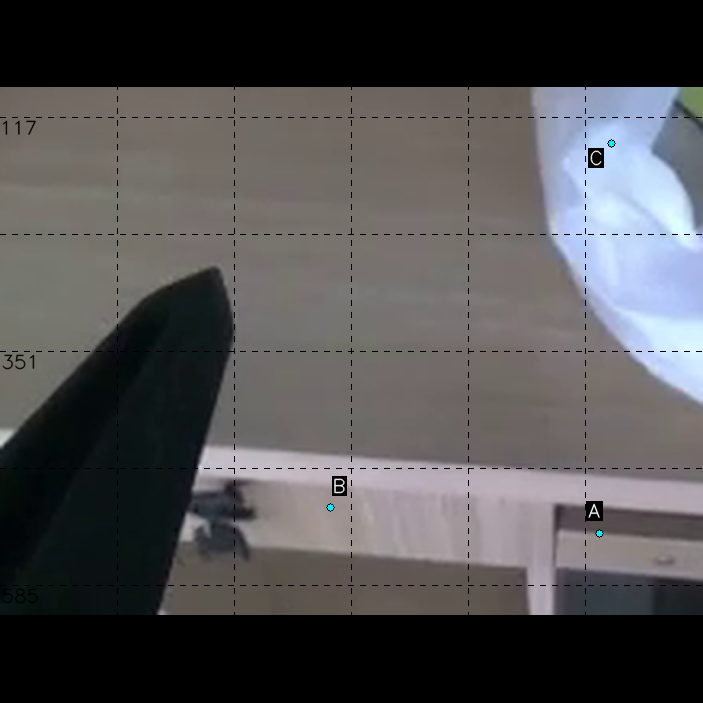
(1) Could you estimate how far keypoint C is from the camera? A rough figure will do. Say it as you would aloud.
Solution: thirty-four centimetres
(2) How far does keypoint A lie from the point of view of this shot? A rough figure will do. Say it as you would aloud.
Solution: fifty-one centimetres
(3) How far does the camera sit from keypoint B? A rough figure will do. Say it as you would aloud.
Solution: fifty-three centimetres
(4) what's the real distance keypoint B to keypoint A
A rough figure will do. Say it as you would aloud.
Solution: thirteen centimetres
